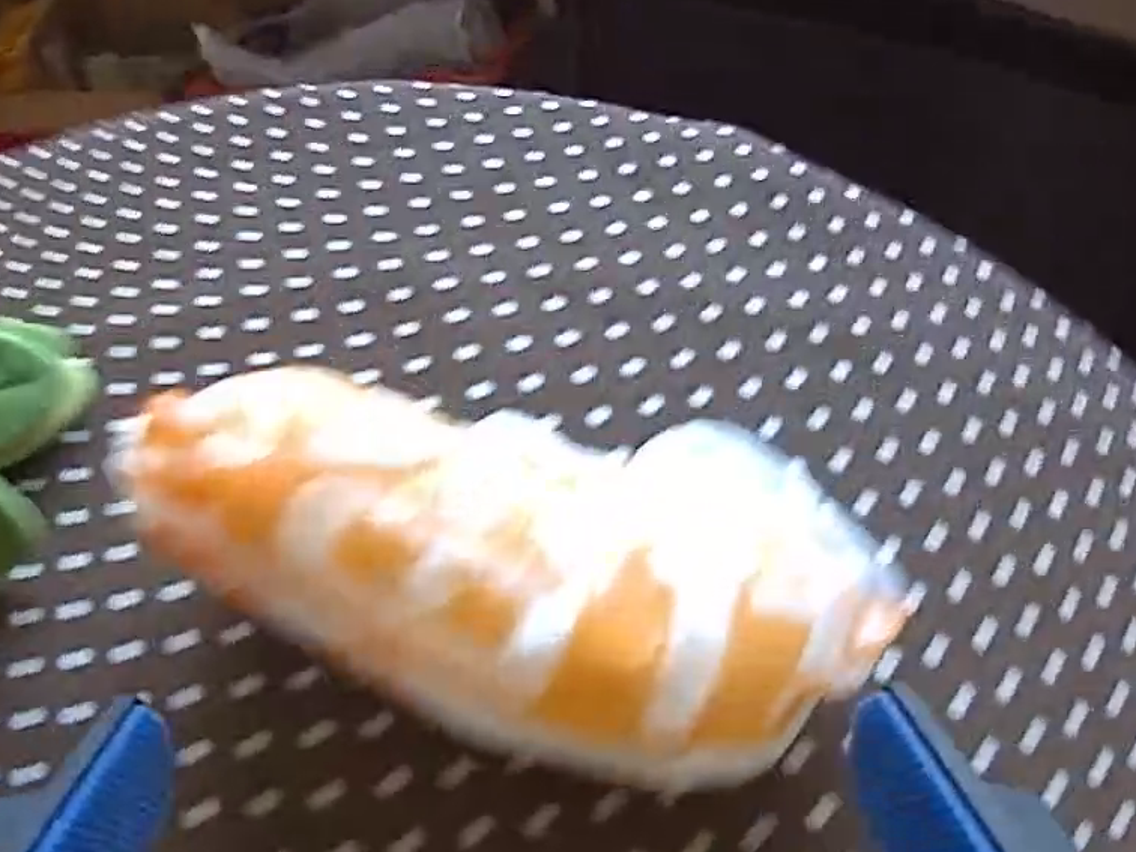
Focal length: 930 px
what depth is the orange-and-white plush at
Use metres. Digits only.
0.137
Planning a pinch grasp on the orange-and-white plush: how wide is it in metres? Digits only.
0.055
